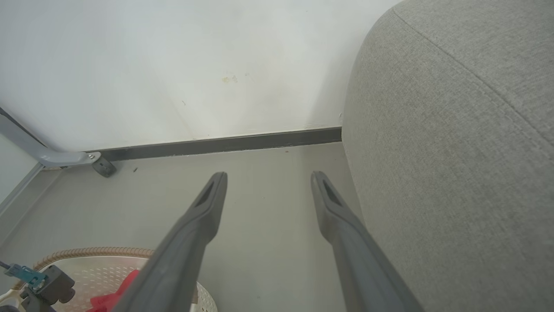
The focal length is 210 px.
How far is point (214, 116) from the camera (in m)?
0.528
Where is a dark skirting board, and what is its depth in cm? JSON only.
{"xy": [216, 145], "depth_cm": 59.8}
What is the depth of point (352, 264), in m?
0.063
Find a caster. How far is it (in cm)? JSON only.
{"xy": [103, 167], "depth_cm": 61.4}
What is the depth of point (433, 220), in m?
0.147
